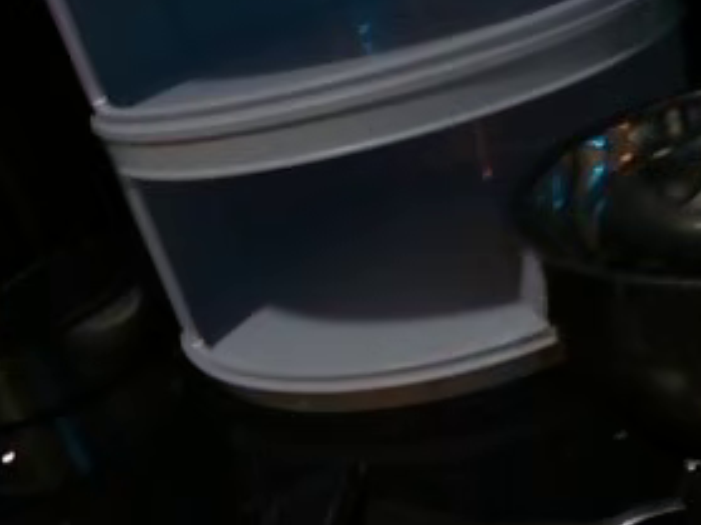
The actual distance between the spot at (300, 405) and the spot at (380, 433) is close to 4.7 centimetres.
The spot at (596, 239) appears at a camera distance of 30.6 centimetres.
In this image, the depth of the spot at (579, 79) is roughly 32.0 centimetres.
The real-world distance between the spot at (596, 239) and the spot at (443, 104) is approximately 6.4 centimetres.
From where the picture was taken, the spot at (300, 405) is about 38.5 centimetres away.
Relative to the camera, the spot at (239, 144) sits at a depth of 35.4 centimetres.
